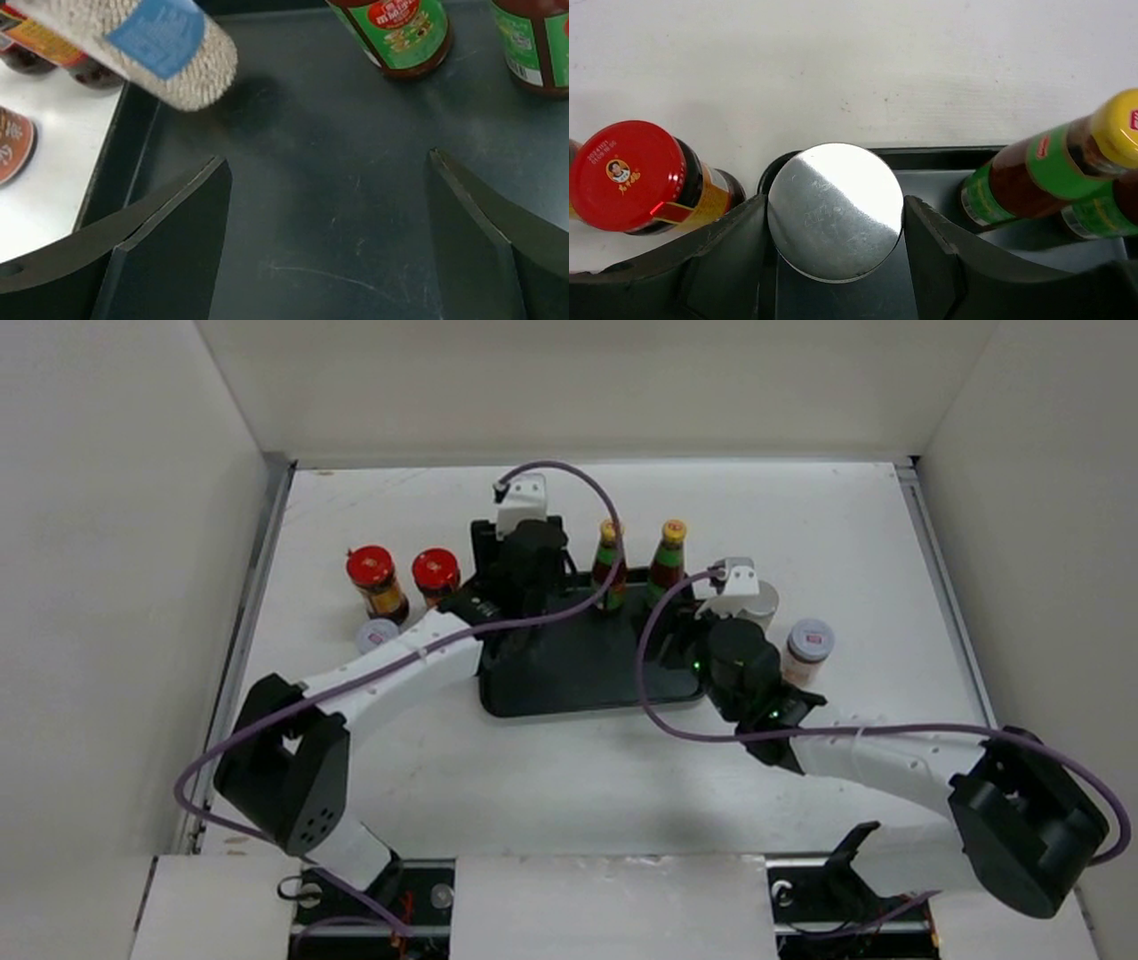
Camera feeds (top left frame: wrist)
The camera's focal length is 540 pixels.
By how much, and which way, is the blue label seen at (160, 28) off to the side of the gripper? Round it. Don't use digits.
nine centimetres to the left
